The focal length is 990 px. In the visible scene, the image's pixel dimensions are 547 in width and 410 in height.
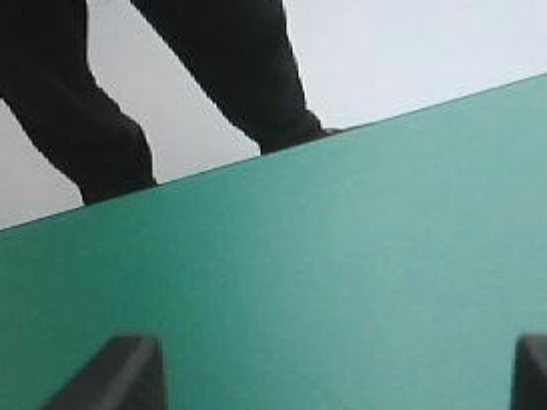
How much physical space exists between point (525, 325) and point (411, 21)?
1523 millimetres

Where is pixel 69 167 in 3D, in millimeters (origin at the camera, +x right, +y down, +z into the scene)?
(-335, -64, 1657)

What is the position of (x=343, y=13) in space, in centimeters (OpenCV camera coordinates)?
(15.4, -42.5, 215.6)

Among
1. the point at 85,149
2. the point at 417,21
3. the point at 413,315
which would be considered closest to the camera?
the point at 413,315

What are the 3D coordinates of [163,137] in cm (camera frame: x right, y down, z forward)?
(-22.5, -14.1, 204.5)

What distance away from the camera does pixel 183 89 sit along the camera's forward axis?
2132 millimetres

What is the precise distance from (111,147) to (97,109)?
0.286 ft

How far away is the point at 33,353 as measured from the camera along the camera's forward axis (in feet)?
2.380

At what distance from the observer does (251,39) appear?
58.46 inches

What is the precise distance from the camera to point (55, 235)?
31.73 inches

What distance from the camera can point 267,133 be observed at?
1682 millimetres

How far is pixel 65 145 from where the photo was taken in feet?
5.228

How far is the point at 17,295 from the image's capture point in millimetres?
769

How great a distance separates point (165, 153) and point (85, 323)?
129.4 centimetres

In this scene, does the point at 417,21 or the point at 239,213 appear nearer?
the point at 239,213

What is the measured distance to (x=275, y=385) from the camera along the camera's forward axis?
66.2 cm

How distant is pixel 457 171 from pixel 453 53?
1283 millimetres

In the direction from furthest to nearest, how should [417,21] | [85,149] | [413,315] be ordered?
[417,21]
[85,149]
[413,315]

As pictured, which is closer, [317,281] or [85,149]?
[317,281]

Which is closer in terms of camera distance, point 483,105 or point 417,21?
point 483,105

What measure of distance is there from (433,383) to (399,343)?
39 mm

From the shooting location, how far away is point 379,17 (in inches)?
83.72

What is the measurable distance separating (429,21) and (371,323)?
4.935ft
